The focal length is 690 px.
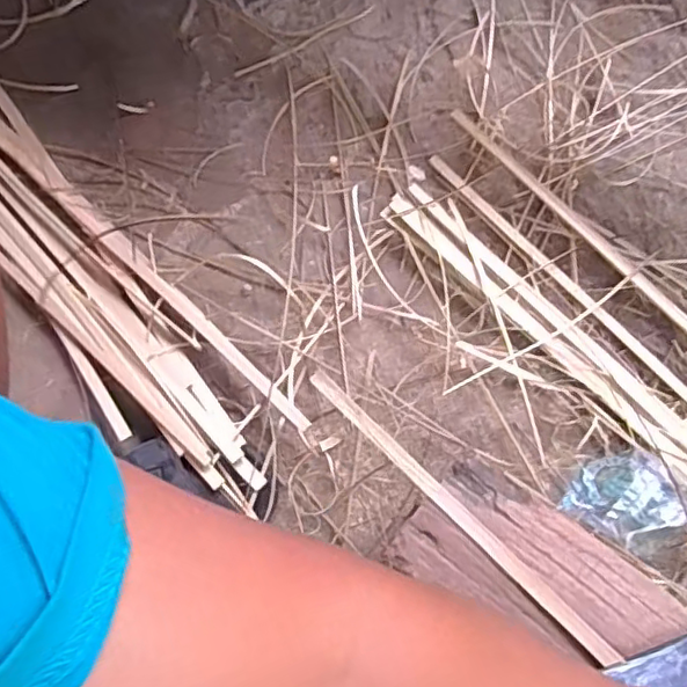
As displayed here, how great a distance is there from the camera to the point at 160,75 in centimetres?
73.4

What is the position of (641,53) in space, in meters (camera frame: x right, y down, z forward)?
(0.296, -0.286, 0.671)

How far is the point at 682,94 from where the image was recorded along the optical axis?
2.123 feet

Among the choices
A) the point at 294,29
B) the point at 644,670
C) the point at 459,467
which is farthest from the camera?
the point at 294,29

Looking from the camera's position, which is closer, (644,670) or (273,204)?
(644,670)

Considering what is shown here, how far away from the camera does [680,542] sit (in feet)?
1.800

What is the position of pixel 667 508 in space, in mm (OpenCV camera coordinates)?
(259, 131, 522)

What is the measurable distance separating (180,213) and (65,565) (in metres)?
0.534

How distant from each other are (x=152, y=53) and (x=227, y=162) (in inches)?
6.32

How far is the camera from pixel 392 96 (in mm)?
692

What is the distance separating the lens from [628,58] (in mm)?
670

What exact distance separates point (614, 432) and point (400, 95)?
386 mm

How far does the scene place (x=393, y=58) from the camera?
2.309ft

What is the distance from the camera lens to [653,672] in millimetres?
417

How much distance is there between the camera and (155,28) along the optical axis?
2.485 ft

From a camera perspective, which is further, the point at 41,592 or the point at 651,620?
the point at 651,620

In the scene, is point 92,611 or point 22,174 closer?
point 92,611

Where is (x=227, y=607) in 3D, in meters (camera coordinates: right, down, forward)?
(-0.037, 0.087, 0.225)

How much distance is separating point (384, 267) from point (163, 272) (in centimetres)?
20.7

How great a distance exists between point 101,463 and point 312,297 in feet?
1.445

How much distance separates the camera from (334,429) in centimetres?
60.9

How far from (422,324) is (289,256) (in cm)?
14.2

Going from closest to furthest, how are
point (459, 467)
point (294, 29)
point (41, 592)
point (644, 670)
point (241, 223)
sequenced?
point (41, 592) → point (644, 670) → point (459, 467) → point (241, 223) → point (294, 29)
